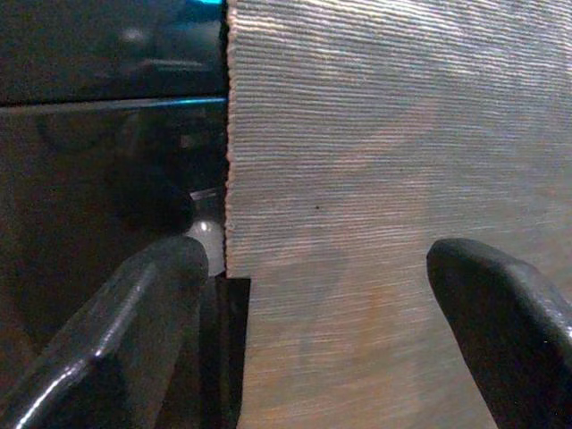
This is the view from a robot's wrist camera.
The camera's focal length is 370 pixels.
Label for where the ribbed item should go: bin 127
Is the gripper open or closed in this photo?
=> The gripper is open, with its two fingers spread apart.
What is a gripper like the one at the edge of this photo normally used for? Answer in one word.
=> Grasping
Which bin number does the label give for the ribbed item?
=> The label says the ribbed item should go in bin 127.
what depth is the towel near <375, 179> at
Give it in inches.
=> Approx. 5.6 inches.
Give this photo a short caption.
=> Ribbed pale material beside a glossy dark surface
